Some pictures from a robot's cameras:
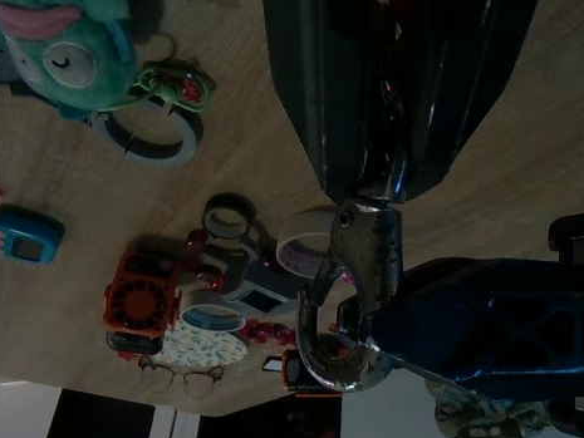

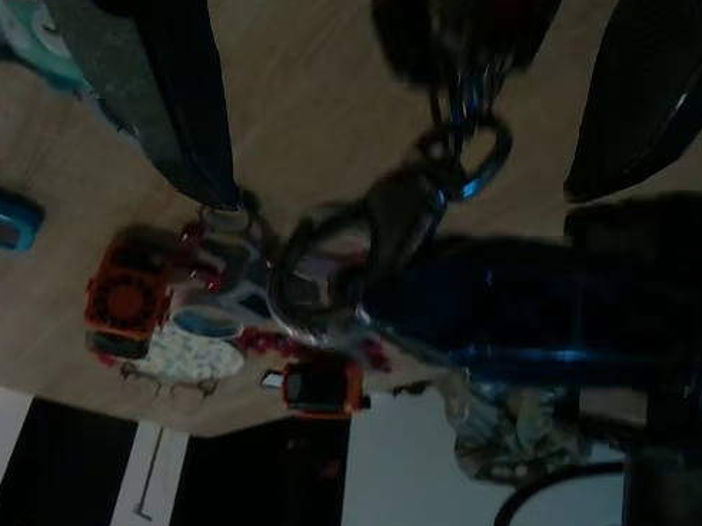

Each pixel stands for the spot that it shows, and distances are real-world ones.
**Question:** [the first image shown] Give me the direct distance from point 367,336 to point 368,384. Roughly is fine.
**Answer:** 0.01 m

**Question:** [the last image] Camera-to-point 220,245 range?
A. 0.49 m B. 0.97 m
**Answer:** A. 0.49 m

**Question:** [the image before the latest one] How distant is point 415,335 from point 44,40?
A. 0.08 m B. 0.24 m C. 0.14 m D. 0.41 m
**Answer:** B. 0.24 m

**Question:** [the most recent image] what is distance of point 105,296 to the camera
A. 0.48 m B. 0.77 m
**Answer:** A. 0.48 m

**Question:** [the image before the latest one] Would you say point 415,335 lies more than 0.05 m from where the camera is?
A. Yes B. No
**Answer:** A. Yes

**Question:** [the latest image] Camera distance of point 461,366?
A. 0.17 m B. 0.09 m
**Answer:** B. 0.09 m

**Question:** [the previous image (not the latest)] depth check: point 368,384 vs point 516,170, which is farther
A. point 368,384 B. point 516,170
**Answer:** B. point 516,170

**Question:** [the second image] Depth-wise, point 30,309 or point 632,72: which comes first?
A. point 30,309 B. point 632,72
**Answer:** B. point 632,72

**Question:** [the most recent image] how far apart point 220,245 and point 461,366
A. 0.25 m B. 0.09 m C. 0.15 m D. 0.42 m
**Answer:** D. 0.42 m

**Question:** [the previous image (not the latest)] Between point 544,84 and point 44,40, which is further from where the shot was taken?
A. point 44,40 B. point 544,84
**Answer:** B. point 544,84

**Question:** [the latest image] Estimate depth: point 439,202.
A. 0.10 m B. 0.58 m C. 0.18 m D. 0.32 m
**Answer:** A. 0.10 m

